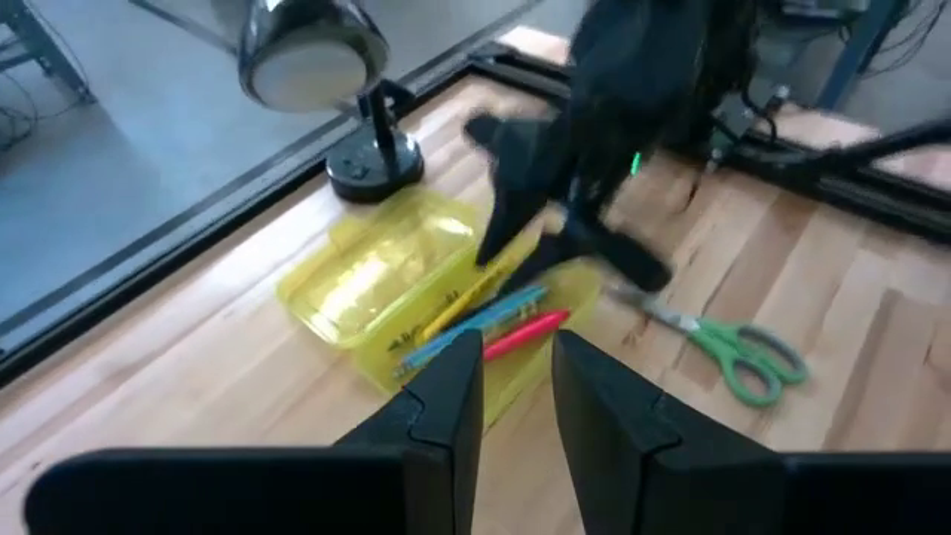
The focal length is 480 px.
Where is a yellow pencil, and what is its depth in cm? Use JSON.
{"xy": [440, 321], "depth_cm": 48.3}
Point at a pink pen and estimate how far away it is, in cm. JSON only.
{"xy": [556, 318], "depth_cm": 47.1}
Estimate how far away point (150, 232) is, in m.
1.921
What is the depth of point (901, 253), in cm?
51.2
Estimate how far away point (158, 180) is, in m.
2.124
